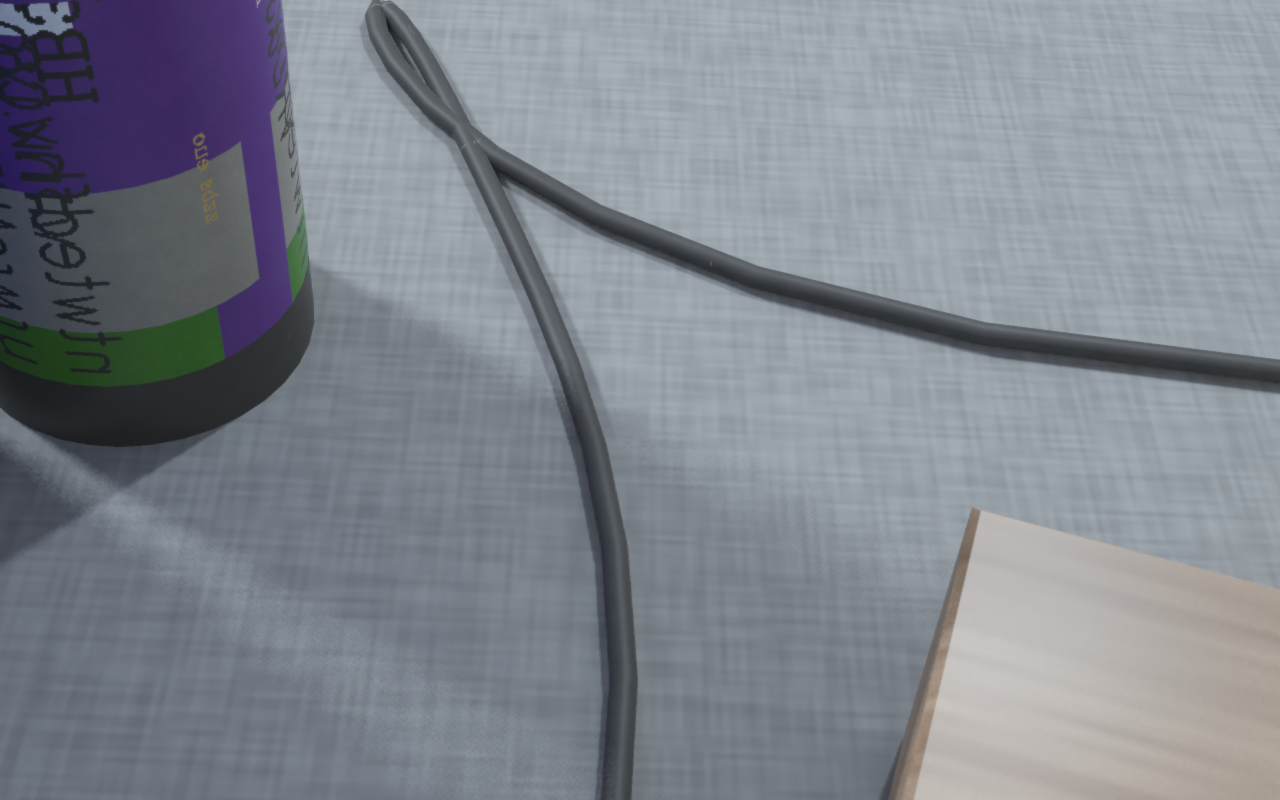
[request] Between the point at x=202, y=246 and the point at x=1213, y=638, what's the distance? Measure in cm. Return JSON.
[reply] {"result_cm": 16.1}
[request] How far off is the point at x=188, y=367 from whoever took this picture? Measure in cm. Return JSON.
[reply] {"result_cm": 29.2}
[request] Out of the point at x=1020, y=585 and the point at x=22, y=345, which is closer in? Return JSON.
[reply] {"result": "point at x=1020, y=585"}
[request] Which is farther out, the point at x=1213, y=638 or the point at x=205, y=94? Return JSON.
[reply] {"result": "point at x=205, y=94"}
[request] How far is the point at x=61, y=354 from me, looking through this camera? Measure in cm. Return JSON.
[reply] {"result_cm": 28.5}
